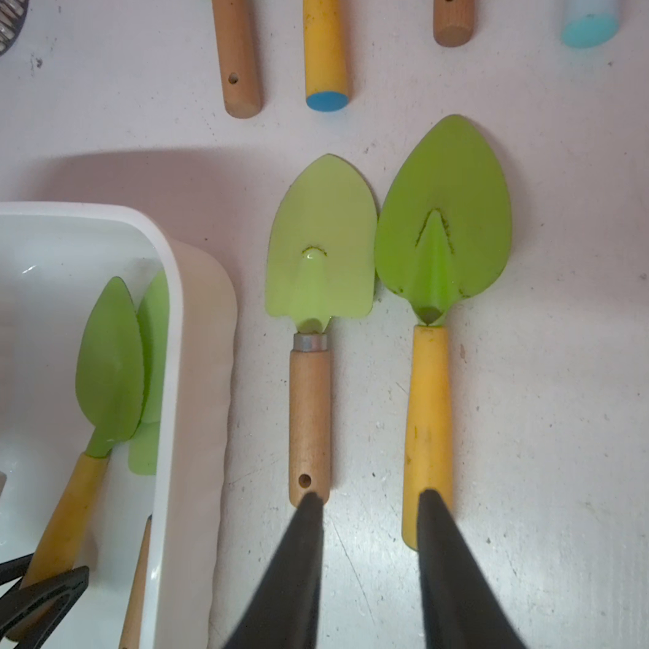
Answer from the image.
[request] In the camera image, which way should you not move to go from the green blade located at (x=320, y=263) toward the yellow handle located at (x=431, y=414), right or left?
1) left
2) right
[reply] 1
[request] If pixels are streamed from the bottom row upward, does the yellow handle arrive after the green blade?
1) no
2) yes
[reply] 1
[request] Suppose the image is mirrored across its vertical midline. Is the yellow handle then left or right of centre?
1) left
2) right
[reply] 1
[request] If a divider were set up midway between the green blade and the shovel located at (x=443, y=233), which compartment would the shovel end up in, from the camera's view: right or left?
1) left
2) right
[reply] 2
